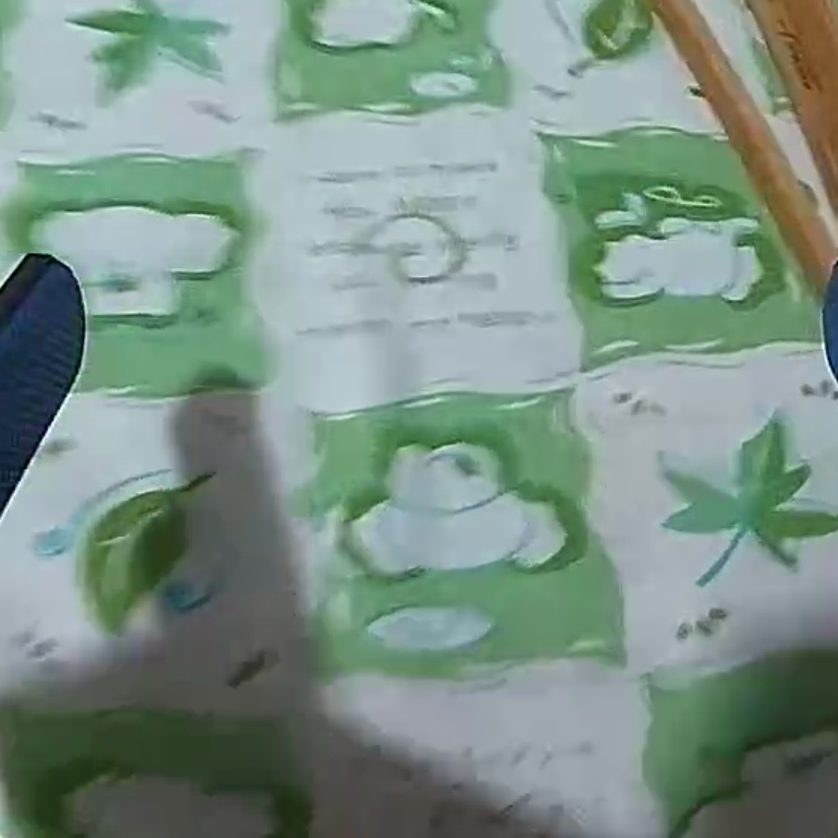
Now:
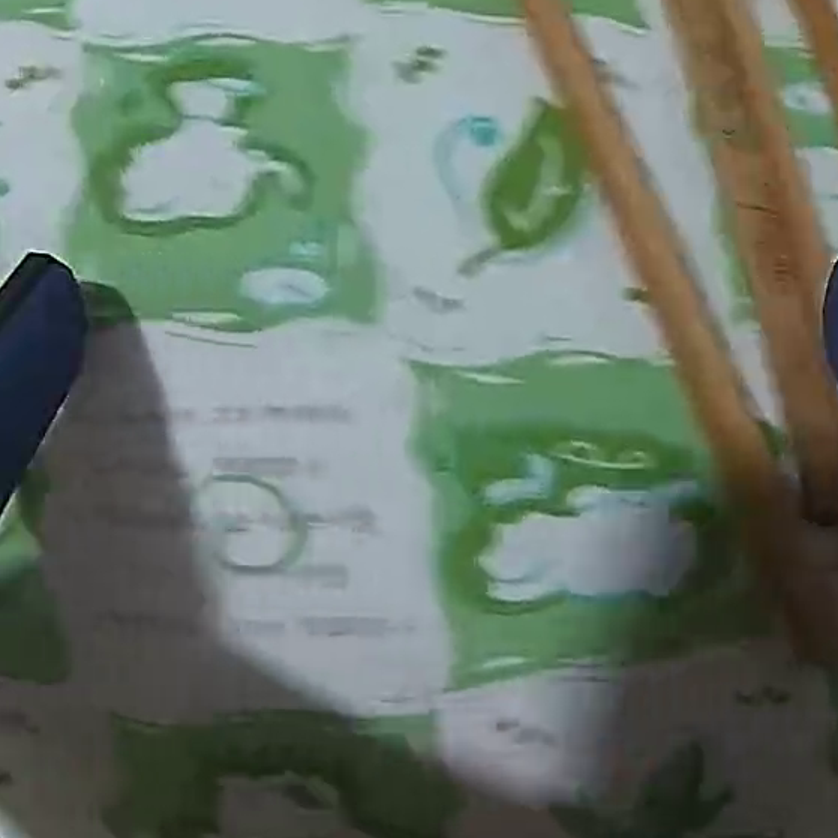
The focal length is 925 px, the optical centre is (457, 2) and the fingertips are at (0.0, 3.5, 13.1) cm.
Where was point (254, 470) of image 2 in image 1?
[424, 208]
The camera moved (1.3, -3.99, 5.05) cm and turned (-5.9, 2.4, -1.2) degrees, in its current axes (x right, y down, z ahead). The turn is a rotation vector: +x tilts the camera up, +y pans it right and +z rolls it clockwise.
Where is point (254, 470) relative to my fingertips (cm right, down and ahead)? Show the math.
Match in image 1: (424, 208)
Lens distortion: too large to triangulate
Depth by eye ≈ 10.3 cm
Right of the camera ≈ -2.5 cm
Down from the camera ≈ 5.8 cm
From the fingertips = (right, down, depth) − fingertips = (-2.5, 5.8, 10.3) − (0.0, 3.5, 13.1) = (-2.5, 2.3, -2.8) cm
Would closing now pinch that exact spot? maybe
